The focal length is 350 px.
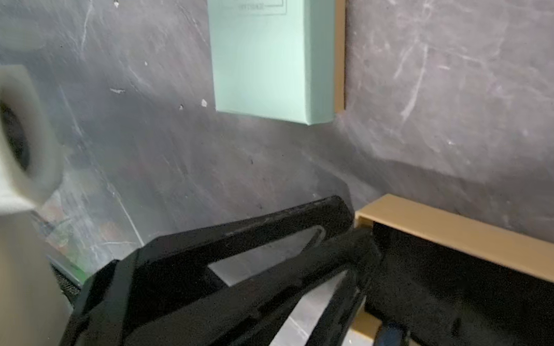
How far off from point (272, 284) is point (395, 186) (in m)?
0.063

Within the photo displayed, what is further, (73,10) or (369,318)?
(73,10)

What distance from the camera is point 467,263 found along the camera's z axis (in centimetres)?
10.8

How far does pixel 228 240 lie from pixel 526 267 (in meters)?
0.111

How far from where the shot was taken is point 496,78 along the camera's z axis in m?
0.104

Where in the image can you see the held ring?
(387, 345)

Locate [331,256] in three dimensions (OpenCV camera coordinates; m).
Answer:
(0.019, 0.027, 0.118)

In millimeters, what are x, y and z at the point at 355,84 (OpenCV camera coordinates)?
(33, -34, 143)

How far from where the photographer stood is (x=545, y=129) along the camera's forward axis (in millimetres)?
95

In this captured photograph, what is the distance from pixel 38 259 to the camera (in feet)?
0.388

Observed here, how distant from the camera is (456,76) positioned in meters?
0.113

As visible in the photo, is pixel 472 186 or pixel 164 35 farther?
pixel 164 35

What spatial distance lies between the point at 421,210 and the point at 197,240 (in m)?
0.090

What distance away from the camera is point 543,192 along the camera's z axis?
0.323 ft

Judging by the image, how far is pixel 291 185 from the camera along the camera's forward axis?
179mm

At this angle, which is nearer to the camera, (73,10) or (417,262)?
(417,262)

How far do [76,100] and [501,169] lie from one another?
31.3 centimetres

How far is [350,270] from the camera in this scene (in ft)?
0.404
